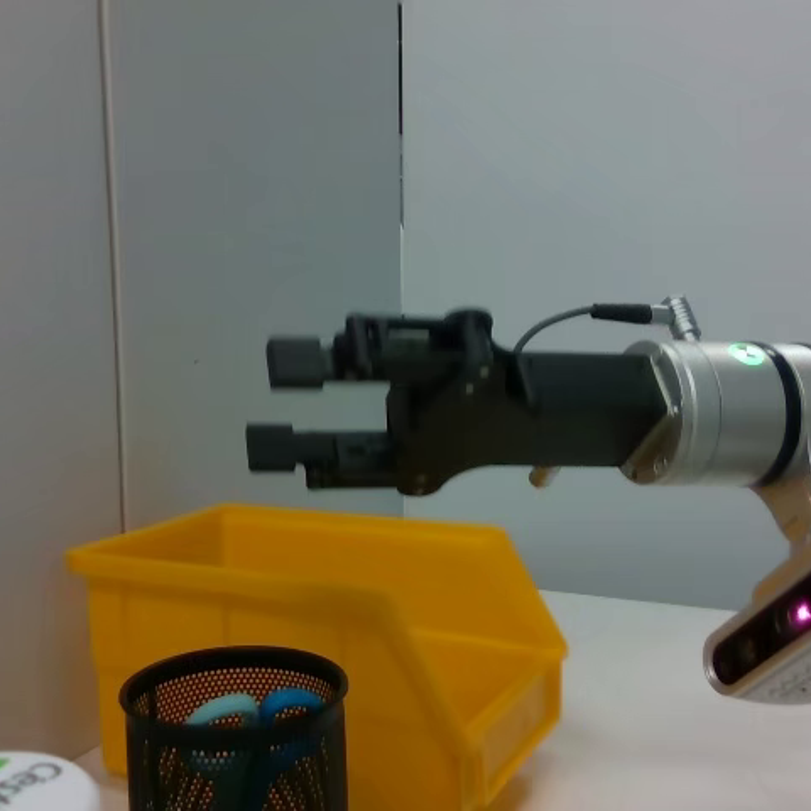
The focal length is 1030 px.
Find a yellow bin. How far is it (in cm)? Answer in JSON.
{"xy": [441, 632], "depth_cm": 55.7}
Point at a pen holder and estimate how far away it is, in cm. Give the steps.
Pixel: (232, 727)
Edges: (127, 729), (343, 729)
Size in the image = 343 - 127 = 216 px
Real size ≈ 7.4 cm
Distance = focal length * real size / size in the image = 1030 * 7.4 / 216 = 35.3 cm
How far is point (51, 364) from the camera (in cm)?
53.5
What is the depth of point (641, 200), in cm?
86.1
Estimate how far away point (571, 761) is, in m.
0.54
